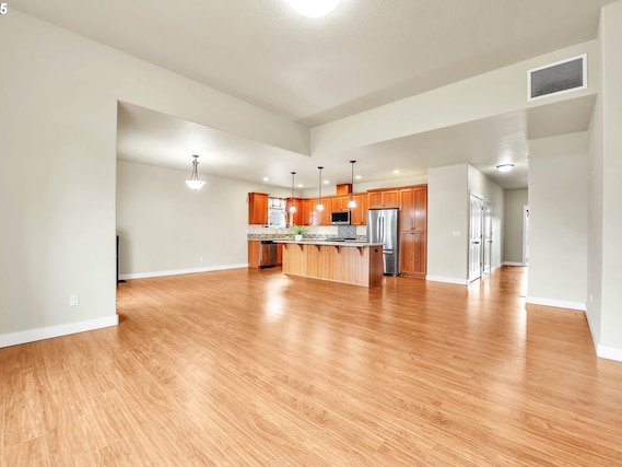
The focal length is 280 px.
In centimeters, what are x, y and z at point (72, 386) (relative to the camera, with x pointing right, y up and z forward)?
(-175, -112, 204)

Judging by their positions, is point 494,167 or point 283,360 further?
point 494,167

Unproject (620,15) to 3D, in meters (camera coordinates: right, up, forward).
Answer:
(2.83, 1.99, 2.62)

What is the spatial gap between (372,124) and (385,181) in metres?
3.97

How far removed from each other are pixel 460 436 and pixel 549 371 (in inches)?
54.4

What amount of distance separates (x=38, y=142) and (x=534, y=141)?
6.61m

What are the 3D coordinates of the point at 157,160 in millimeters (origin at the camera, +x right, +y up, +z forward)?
(-3478, 1662, 6350)

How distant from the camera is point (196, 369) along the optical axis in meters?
2.32

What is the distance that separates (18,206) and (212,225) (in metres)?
5.43

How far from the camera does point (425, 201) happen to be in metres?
7.21

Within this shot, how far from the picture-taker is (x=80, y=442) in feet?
4.92

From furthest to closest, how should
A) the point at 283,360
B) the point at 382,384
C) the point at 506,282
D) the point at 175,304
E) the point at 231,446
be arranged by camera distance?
the point at 506,282, the point at 175,304, the point at 283,360, the point at 382,384, the point at 231,446

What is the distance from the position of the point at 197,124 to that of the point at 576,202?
5710 mm

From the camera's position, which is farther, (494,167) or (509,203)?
(509,203)

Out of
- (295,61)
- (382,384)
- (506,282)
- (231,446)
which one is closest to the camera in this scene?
(231,446)

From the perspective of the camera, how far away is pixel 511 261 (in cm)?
1032

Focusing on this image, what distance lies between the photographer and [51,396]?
1919mm

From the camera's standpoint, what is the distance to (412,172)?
7.31 m

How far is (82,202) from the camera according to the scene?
10.1ft

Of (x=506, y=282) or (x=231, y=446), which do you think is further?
(x=506, y=282)

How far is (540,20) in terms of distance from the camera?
2764mm

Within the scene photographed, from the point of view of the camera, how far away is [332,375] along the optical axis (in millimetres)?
2241

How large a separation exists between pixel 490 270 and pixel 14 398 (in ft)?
32.3
